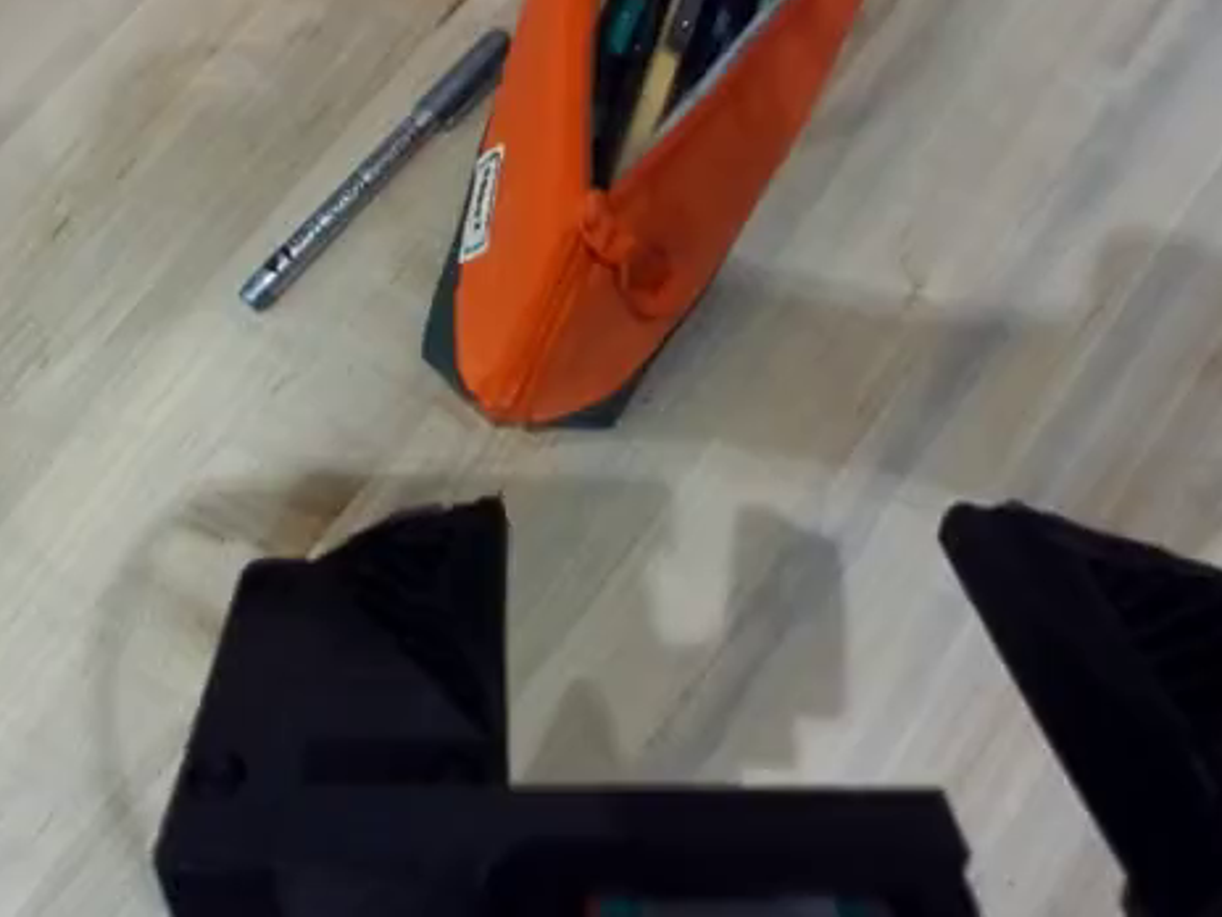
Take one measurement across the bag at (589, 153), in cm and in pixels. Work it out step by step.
Real span ≈ 9.2 cm
Opposite edges: (491, 111), (747, 223)
Span in the image = sqrt((747 - 491)^2 + (223 - 111)^2) = 279 px
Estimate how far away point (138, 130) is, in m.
0.358
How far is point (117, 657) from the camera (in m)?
0.333
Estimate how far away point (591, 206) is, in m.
0.267
